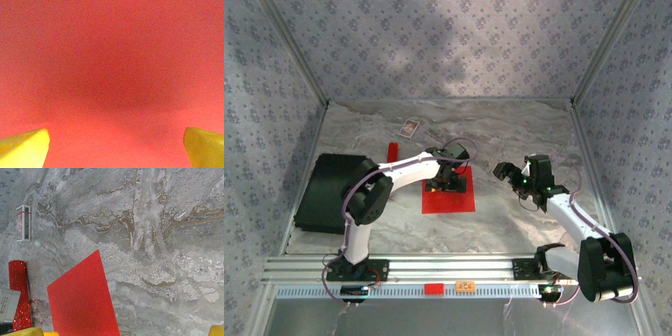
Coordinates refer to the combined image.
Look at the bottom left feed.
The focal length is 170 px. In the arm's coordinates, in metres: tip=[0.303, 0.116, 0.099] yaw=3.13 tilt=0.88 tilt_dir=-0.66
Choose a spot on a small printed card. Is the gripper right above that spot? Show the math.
Small printed card: pixel (23, 222)
Where the gripper would land: (190, 311)
Error right in the image ≈ -0.399 m
Error up in the image ≈ 0.176 m
Image right, in the arm's axes = (cos(yaw), sin(yaw)) = (cos(3.13), sin(3.13)) = (-1.000, 0.012)
Image up, in the arm's axes = (-sin(yaw), cos(yaw)) = (-0.012, -1.000)
Move = error right × image right + error up × image up = -0.399 × (-1.000, 0.012) + 0.176 × (-0.012, -1.000) = (0.397, -0.181) m
Goal = tip + move = (0.303, 0.116) + (0.397, -0.181) = (0.700, -0.065) m
Length of the move = √(0.397² + (-0.181)²) = 0.436 m
Lined up (within 0.02 m)? 0.436 ≥ 0.02, so no
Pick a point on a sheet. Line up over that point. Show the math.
Sheet: pixel (86, 314)
Where the gripper would land: (190, 311)
Error right in the image ≈ -0.166 m
Error up in the image ≈ -0.025 m
Image right, in the arm's axes = (cos(yaw), sin(yaw)) = (cos(3.13), sin(3.13)) = (-1.000, 0.012)
Image up, in the arm's axes = (-sin(yaw), cos(yaw)) = (-0.012, -1.000)
Move = error right × image right + error up × image up = -0.166 × (-1.000, 0.012) + (-0.025) × (-0.012, -1.000) = (0.166, 0.023) m
Goal = tip + move = (0.303, 0.116) + (0.166, 0.023) = (0.469, 0.139) m
Length of the move = √(0.166² + 0.023²) = 0.168 m
Lined up before the move (within 0.02 m)? 0.168 ≥ 0.02, so no
